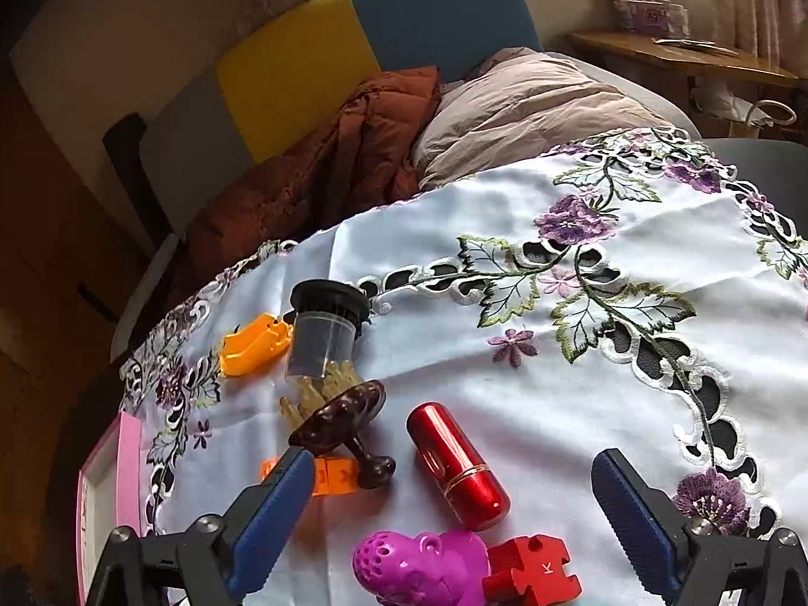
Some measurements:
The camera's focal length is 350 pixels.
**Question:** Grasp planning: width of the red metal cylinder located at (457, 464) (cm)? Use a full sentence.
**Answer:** The red metal cylinder located at (457, 464) measures 2.5cm across.

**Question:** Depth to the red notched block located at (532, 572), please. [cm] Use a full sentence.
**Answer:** The red notched block located at (532, 572) appears at a camera distance of 11.2cm.

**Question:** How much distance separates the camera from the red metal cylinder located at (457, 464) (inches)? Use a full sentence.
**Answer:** From where the picture was taken, the red metal cylinder located at (457, 464) is about 6.3in away.

